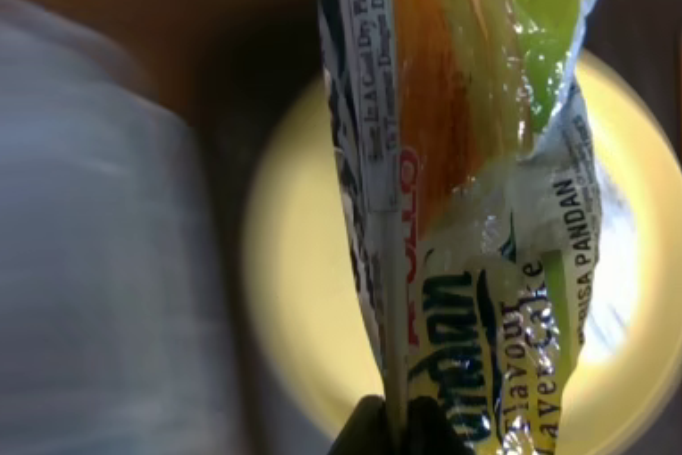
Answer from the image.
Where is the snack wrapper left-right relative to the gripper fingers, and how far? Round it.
Right: 2 centimeters.

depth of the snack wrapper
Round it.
10 centimeters.

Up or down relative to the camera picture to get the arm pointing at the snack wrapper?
Up.

